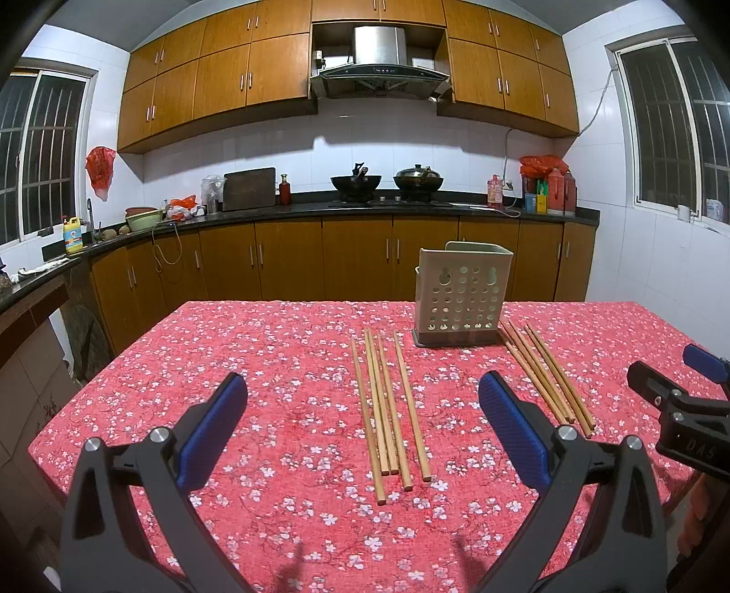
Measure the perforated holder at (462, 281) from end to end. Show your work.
Real size ≈ 15.4 cm
Opposite edges: (460, 346), (465, 242)
Apparent size = √((465 − 460)² + (346 − 242)²) = 104 px
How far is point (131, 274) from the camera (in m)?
1.191
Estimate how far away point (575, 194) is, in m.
1.580
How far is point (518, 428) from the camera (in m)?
0.076
